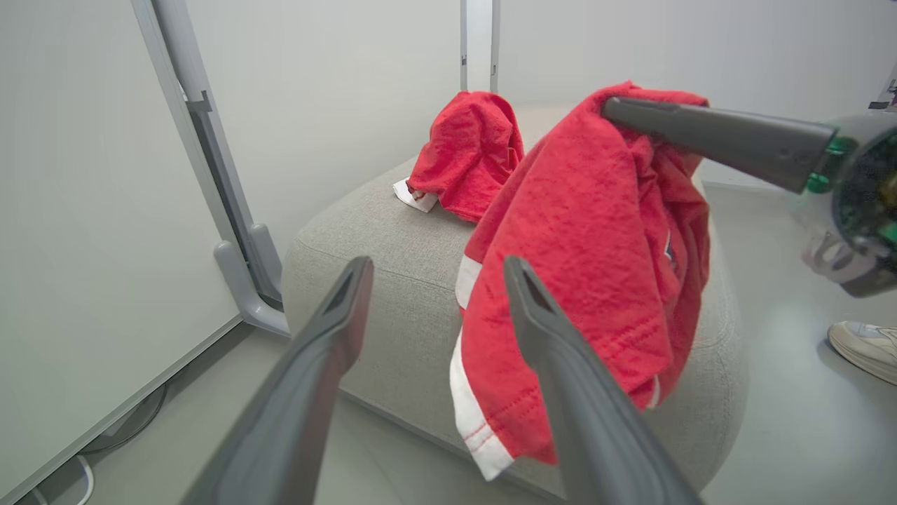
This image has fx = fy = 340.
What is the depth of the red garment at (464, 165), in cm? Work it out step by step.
Actual size ≈ 14.9 cm
Opposite edges: (444, 207), (499, 97)
Size in the image = sqrt((499 - 444)^2 + (207 - 97)^2) = 123 px
Distance = focal length * actual size / size in the image = 340 * 14.9 / 123 = 41.2 cm
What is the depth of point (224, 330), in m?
0.685
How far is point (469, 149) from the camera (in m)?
0.390
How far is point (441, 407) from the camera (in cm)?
39.8
